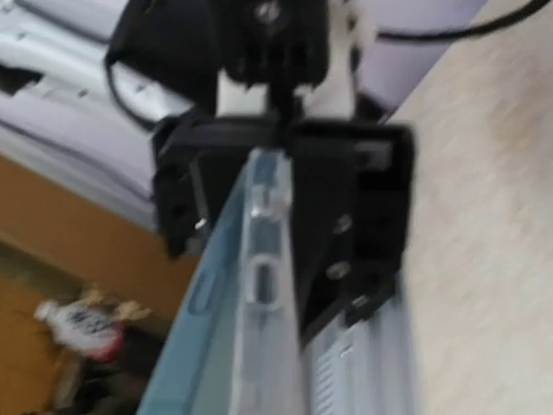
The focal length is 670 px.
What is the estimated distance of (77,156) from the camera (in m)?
0.849

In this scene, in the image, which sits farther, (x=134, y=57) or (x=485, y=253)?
(x=485, y=253)

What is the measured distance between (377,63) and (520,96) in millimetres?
271

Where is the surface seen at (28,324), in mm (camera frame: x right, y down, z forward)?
(-2067, 964, 5352)

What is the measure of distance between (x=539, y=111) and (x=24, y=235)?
1.491 metres

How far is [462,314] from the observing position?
45.6 cm

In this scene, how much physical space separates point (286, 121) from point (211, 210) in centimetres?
5.1

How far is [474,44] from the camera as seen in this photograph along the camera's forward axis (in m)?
0.650

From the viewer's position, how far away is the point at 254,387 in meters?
0.112

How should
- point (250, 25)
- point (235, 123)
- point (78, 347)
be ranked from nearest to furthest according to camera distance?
1. point (250, 25)
2. point (235, 123)
3. point (78, 347)

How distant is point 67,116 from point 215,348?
0.767 metres

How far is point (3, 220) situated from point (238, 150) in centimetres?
160.7

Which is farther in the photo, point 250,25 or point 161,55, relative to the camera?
point 161,55

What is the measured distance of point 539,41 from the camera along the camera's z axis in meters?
0.538

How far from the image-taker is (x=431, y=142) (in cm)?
63.4

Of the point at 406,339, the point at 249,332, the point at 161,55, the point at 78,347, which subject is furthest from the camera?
the point at 78,347

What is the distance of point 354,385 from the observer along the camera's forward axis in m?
0.532

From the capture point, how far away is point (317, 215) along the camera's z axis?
0.214m

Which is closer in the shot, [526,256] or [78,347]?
[526,256]

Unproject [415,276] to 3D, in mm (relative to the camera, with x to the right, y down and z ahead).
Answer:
(114, 56, 540)

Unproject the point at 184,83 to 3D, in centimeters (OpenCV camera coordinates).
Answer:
(-4.3, -5.8, 31.2)

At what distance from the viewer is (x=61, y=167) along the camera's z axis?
0.856 m

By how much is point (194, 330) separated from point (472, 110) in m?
0.519
